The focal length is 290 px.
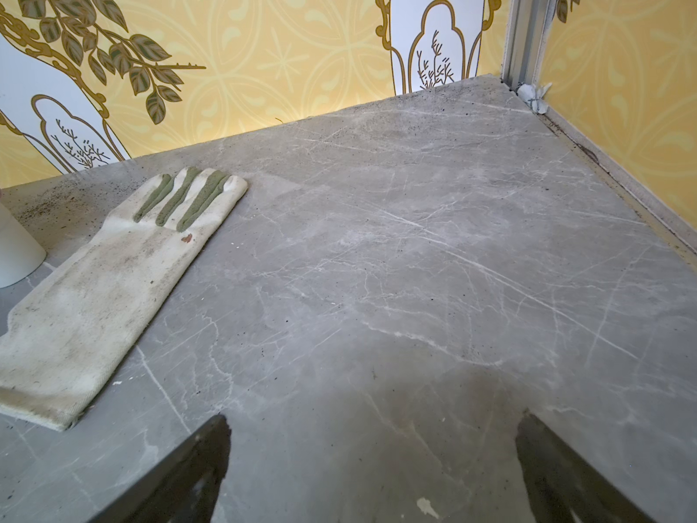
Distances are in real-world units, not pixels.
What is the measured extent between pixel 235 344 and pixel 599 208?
297 mm

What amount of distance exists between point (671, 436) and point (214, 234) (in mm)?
340

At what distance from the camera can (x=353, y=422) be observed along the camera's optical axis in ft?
0.531

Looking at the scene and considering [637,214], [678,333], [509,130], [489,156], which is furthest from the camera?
[509,130]

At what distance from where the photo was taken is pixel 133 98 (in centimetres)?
43.4

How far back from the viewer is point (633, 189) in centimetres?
23.6

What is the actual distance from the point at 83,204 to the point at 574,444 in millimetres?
558

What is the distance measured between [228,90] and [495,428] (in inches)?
19.01

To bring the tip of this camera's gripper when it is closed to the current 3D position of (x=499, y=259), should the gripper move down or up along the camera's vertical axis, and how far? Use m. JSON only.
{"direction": "up", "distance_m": 0.052}

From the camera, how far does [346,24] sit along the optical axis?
375 mm

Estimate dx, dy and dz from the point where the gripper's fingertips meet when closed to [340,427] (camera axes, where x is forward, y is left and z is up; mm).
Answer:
(67, 10, -34)

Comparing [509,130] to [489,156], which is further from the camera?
[509,130]

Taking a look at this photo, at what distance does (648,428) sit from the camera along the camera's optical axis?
0.426ft

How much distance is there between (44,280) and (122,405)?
0.200 meters

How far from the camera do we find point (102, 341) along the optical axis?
0.229 meters

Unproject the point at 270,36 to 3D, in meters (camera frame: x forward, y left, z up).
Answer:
(0.394, 0.102, 0.275)

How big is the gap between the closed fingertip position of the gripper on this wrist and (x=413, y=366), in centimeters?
8.6

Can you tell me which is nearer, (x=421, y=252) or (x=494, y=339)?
(x=494, y=339)

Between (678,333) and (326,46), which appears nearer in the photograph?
(678,333)

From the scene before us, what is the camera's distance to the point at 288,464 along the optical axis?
0.156 meters

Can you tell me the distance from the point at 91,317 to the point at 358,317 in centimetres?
21.4

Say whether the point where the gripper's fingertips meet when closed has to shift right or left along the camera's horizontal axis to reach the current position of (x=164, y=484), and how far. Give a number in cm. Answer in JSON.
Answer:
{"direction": "left", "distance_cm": 4.9}

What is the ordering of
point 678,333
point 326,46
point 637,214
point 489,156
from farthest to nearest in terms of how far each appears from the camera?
point 326,46
point 489,156
point 637,214
point 678,333

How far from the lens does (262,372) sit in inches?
7.57

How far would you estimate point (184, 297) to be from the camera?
0.247 meters

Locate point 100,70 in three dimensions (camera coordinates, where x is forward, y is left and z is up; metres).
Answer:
(0.412, 0.327, 0.235)

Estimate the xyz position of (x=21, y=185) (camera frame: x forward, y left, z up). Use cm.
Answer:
(51.1, 52.8, 11.5)
